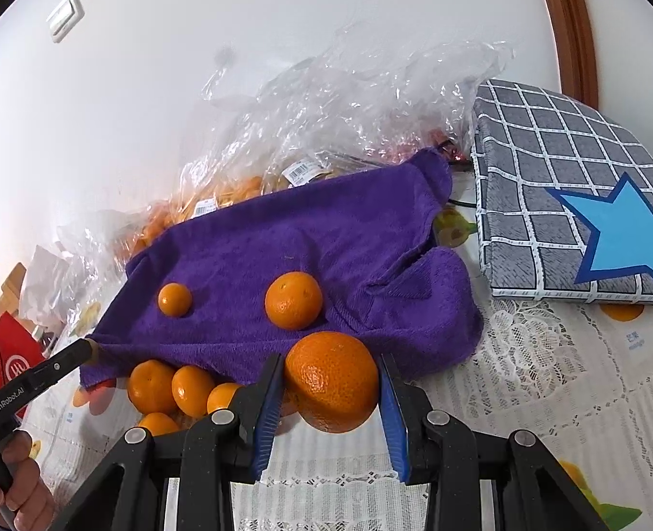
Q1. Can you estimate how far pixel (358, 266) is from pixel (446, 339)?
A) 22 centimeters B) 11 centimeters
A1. B

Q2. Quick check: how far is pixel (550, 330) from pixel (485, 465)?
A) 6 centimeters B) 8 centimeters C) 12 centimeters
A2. C

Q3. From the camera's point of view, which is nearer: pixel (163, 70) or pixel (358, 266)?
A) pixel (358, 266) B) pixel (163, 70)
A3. A

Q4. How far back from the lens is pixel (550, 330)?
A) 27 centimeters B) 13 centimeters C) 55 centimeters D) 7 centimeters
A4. B

